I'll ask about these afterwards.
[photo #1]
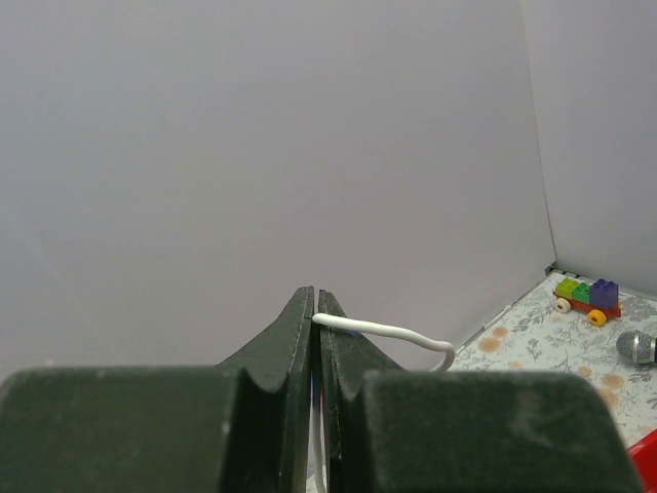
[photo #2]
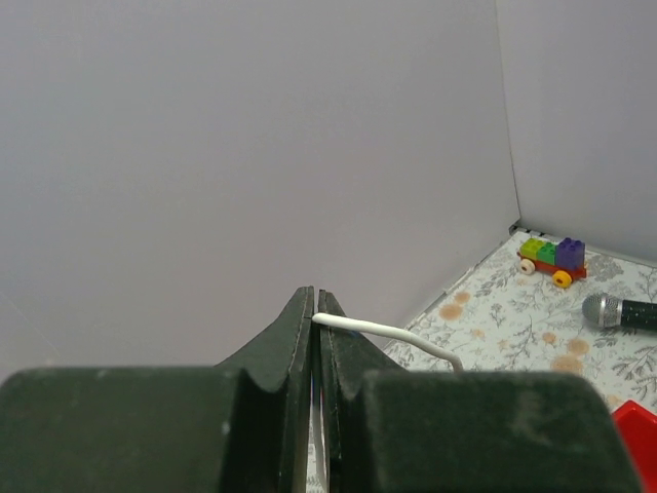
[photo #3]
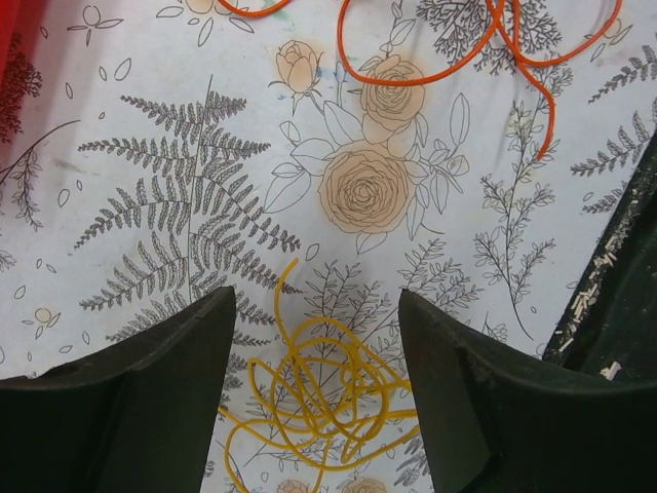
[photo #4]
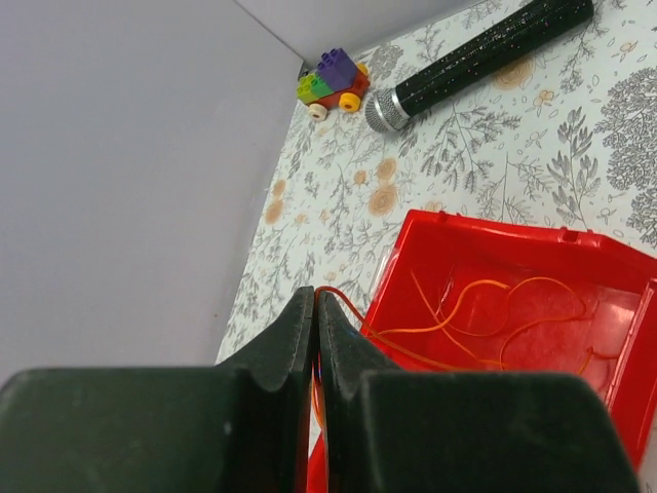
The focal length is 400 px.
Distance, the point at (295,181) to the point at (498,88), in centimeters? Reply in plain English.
~29.7 cm
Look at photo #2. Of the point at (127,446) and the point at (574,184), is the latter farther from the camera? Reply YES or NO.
YES
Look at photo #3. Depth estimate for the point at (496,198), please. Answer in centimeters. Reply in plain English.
I'd estimate 17.8 cm.
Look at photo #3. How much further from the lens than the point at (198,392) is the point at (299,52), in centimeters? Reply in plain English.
About 5.0 cm further away.
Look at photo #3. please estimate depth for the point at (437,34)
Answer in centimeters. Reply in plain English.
Maybe 15.7 cm.
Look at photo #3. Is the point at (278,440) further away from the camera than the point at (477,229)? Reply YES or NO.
YES
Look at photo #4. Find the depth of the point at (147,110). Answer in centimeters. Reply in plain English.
That's 52.9 cm.
